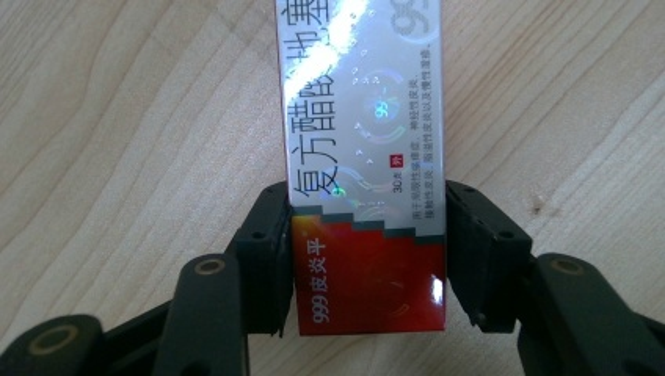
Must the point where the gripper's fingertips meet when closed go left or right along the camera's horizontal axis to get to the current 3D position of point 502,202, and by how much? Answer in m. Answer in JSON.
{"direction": "right", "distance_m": 0.044}

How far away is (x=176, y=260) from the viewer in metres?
0.113

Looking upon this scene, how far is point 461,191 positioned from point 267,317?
0.187 ft

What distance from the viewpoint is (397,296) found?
0.083m

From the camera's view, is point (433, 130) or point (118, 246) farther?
point (118, 246)

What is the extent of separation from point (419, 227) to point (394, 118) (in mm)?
26

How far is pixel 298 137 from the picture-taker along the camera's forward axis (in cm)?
7.9

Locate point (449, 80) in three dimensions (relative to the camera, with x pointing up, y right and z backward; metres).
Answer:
(0.033, 0.036, -0.104)

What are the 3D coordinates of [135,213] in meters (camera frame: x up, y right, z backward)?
(-0.008, -0.065, -0.111)

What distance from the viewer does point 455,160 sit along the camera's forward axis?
10.6 centimetres

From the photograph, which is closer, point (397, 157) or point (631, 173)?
point (397, 157)

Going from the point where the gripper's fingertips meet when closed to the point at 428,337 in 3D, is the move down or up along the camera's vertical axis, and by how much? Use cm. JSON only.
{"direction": "down", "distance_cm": 4.3}

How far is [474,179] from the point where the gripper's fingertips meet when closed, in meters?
0.037

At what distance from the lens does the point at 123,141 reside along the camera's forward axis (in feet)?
0.355

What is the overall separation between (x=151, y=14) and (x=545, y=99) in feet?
0.405

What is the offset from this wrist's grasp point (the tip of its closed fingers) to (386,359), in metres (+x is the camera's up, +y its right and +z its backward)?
(-0.051, 0.009, -0.001)

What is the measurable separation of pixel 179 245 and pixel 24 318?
62 millimetres

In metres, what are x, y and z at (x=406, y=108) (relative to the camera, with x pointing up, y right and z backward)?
(0.018, 0.017, -0.076)

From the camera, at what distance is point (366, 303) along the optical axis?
8.3 centimetres

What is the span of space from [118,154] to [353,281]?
0.086 metres

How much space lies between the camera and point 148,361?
0.063 meters

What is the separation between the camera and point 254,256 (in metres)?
0.070

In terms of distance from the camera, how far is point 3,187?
111 mm

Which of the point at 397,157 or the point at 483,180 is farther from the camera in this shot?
the point at 483,180
